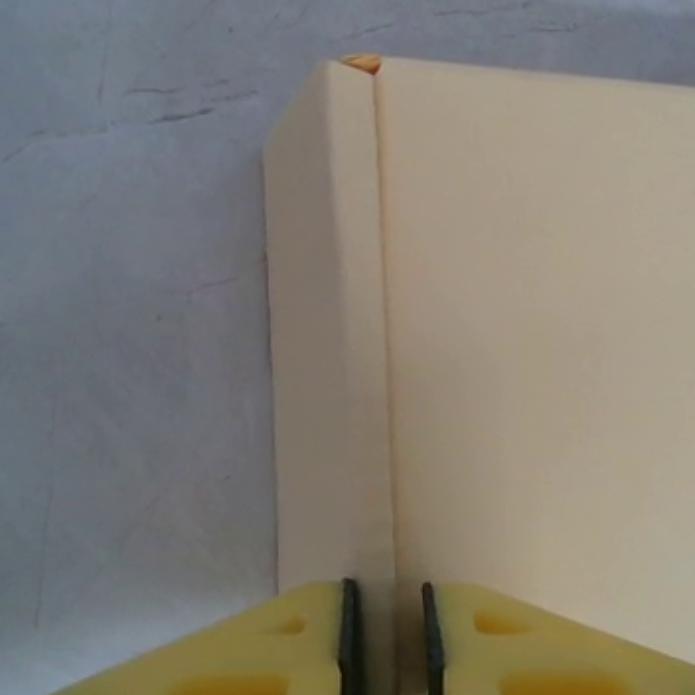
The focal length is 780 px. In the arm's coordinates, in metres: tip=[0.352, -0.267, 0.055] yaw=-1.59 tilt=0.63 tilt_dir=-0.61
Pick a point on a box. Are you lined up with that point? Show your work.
Box: at (652, 352)
Where the gripper would land if lowered straight down: (390, 625)
Gap right in the picture ≈ 0.035 m
Gap up in the picture ≈ 0.033 m
Picture right, in the arm's axes = (cos(yaw), sin(yaw)) = (cos(-1.59), sin(-1.59)) = (-0.019, -1.000)
Picture up, in the arm's axes = (-sin(yaw), cos(yaw)) = (1.000, -0.019)
Move = gap right · picture right + gap up · picture up = 0.035 · (-0.019, -1.000) + 0.033 · (1.000, -0.019) = (0.032, -0.036) m
Goal = tip + move = (0.352, -0.267) + (0.032, -0.036) = (0.384, -0.303) m
Distance to move = √(0.032² + (-0.036)²) = 0.048 m
Lined up (within 0.02 m)? 0.048 ≥ 0.02, so no
